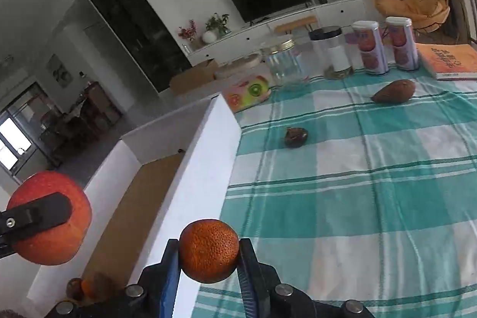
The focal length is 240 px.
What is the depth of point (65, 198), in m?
0.12
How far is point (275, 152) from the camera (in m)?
0.39
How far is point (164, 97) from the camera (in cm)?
342.9
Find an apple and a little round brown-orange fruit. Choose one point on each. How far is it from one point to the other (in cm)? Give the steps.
Apple: pixel (56, 246), depth ~ 12.0 cm
Little round brown-orange fruit: pixel (207, 242), depth ~ 10.9 cm
Difference in the image plane ~ 9.3 cm
Depth difference = 12.0 - 10.9 = 1.1 cm
Straight-line distance = sqrt(difference in the image plane**2 + depth difference**2) = sqrt(9.3**2 + 1.1**2) = 9.4 cm
